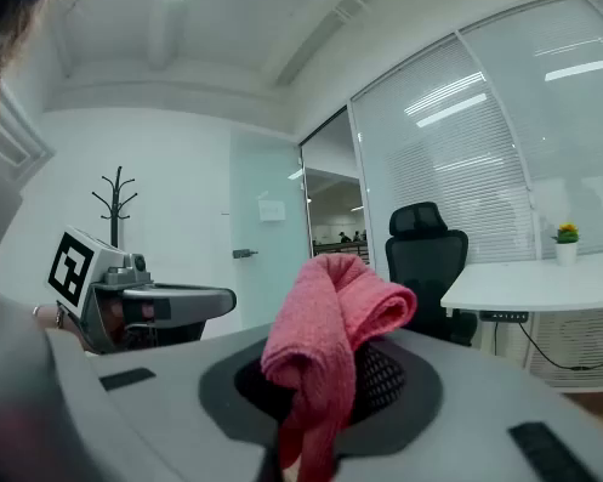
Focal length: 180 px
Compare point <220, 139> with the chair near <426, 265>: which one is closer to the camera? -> the chair near <426, 265>
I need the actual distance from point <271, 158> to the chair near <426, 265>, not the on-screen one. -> 6.1 feet
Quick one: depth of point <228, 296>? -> 0.6 feet
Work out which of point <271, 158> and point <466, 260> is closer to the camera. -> point <466, 260>
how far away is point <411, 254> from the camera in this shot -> 3.3 feet
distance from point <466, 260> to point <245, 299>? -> 5.9 feet
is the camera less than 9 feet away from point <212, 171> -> yes
